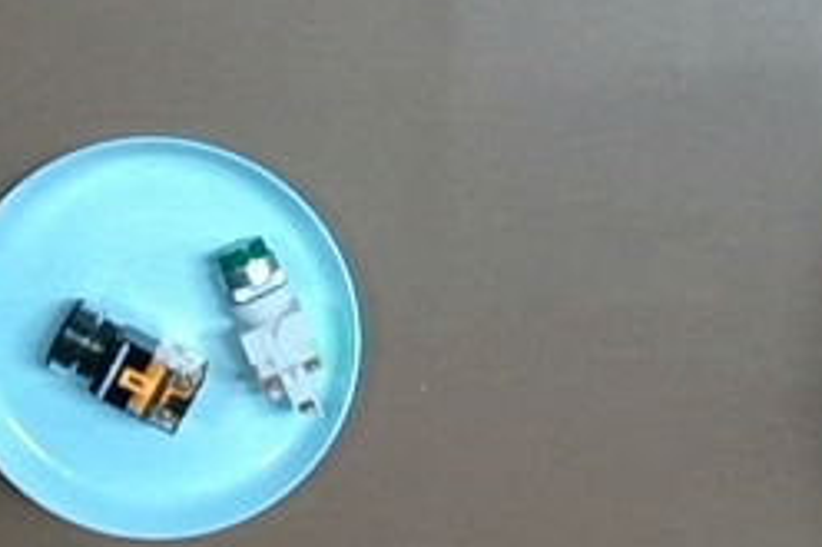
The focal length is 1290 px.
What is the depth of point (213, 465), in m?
0.60
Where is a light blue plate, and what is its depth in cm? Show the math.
Position in the image: (114, 223)
Endpoints: (154, 137), (154, 538)
Apparent span = 538 - 137 = 401 px
True span ~ 18.4 cm
Distance from the camera = focal length * true span / apparent span = 1290 * 18.4 / 401 = 59.2 cm
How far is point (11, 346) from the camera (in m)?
0.59
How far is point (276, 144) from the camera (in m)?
0.58
